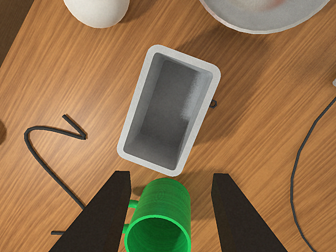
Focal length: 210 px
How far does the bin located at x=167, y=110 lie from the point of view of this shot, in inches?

10.4

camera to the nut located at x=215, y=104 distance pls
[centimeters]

25.4

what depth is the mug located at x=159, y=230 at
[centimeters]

28.1

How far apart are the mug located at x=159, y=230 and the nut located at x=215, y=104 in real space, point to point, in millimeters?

181

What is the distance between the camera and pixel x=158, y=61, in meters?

0.219

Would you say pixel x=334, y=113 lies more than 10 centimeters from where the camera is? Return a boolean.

True

